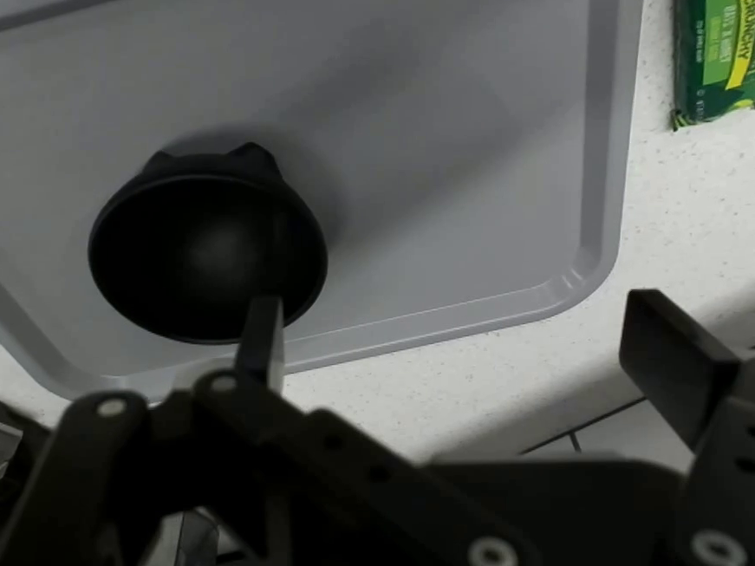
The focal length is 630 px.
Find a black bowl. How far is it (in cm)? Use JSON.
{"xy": [207, 239], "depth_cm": 34.5}
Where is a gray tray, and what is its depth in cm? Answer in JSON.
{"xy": [419, 64], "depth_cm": 33.2}
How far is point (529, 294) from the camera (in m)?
0.455
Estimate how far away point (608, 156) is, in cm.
36.5
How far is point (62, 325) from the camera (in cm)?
44.1
